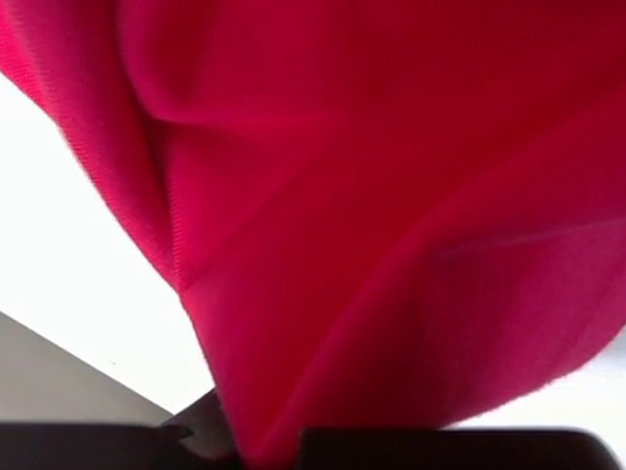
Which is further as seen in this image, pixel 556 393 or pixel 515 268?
pixel 556 393

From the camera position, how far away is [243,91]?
0.330 ft

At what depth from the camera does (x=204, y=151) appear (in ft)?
0.37

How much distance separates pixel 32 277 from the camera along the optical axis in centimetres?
17.5

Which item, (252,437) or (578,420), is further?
(578,420)

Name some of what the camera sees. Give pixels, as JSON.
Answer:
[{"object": "cloth", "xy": [409, 171]}]

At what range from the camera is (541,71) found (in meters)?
0.09

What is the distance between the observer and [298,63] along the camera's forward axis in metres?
0.10

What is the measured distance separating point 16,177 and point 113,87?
49mm

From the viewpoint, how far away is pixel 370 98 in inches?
3.82

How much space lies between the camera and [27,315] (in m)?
0.20

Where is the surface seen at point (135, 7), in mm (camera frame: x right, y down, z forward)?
(-29, -37, 94)

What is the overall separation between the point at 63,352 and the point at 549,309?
19.1 cm

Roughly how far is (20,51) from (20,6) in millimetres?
11

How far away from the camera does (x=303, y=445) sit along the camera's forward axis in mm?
33

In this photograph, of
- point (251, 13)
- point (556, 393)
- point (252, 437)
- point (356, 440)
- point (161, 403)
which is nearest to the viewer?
point (356, 440)

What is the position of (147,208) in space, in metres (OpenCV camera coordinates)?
(-0.036, -0.006, 0.123)

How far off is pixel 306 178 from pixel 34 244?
3.69 inches
